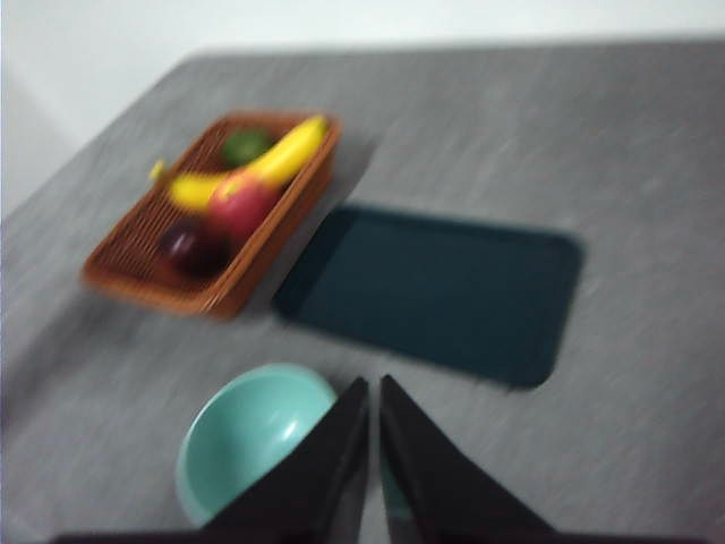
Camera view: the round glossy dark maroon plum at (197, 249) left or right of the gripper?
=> Left.
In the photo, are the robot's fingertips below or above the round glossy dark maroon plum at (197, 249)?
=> Below.
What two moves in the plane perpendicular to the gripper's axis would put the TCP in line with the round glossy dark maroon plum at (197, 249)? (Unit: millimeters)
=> Left 180 millimeters and down 100 millimeters.
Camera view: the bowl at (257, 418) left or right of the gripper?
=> Left.
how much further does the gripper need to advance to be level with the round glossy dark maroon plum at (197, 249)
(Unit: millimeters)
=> 398 millimeters.
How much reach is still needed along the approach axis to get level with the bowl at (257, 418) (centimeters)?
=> 23.8 centimeters.
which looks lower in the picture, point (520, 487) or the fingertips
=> Point (520, 487).
